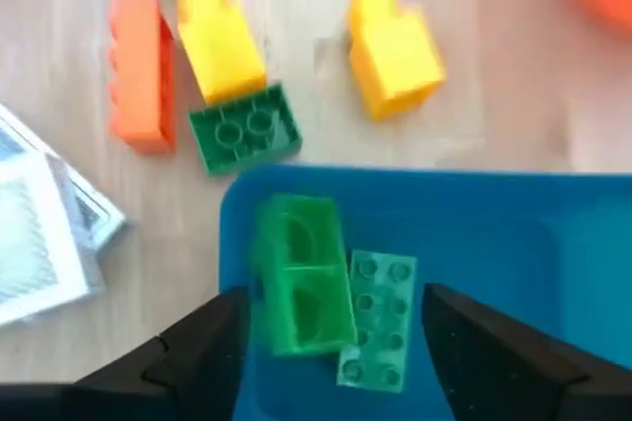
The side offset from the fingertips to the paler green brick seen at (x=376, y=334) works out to 1.1 in right.
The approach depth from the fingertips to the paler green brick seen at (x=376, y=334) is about 2.5 in.
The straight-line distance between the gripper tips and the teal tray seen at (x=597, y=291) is 6.4 in.
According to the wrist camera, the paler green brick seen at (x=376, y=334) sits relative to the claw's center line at 2.2 in down.
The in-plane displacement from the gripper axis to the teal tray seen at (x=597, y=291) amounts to 5.4 in right and 1.6 in down.
